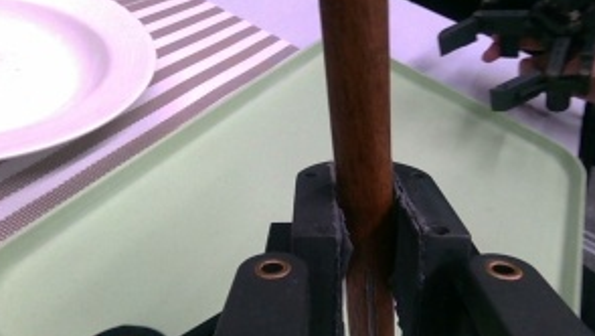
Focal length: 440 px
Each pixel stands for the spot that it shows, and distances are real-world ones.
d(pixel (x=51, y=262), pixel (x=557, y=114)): 47.6 centimeters.
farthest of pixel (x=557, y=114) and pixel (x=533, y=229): Pixel (x=557, y=114).
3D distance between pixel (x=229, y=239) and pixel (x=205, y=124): 9.4 centimeters.
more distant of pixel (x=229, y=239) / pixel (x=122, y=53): Pixel (x=122, y=53).
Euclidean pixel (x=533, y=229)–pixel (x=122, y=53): 31.9 centimeters.
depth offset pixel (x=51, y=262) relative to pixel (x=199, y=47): -17.4 centimeters.
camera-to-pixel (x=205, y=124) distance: 30.8 centimeters.
